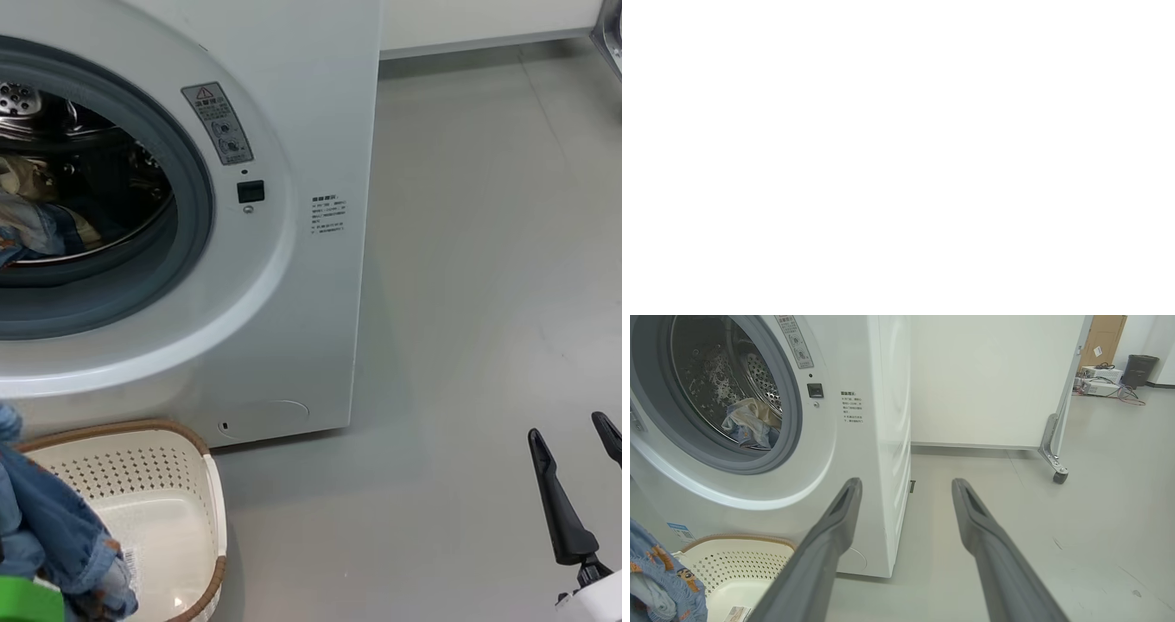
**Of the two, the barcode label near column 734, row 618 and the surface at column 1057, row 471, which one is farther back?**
The surface at column 1057, row 471

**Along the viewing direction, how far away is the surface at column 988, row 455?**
48.3 inches

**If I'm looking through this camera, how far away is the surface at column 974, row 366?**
37.6 inches

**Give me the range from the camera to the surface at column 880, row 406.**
14.1 inches

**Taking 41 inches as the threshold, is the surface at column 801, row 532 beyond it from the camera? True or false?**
False

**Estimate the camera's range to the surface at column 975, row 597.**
21.2 inches

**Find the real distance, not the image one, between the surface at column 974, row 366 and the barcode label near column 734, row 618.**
44.4 inches

